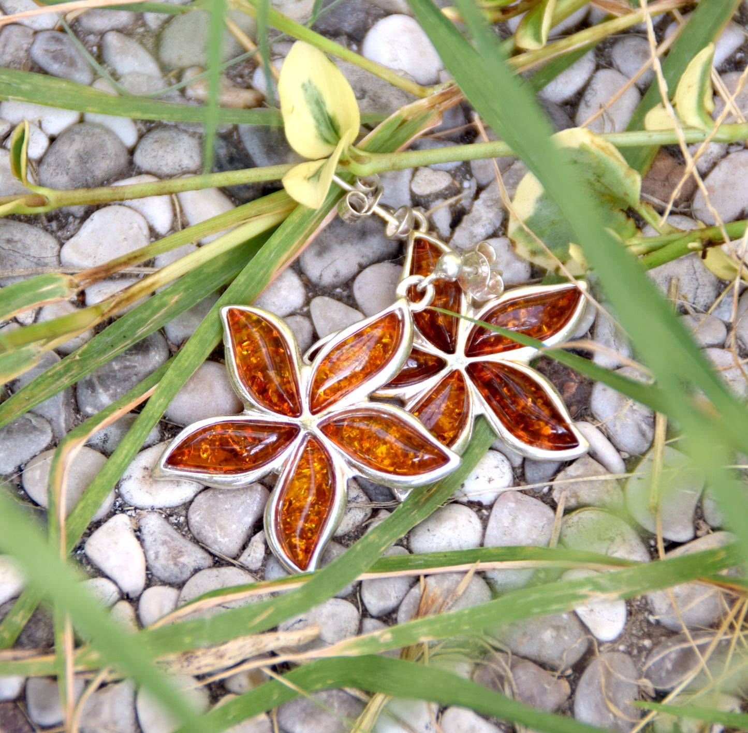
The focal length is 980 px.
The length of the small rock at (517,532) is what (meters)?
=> 0.01 meters.
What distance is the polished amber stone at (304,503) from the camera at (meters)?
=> 0.11 meters.
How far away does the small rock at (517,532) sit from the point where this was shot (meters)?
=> 0.11 meters.
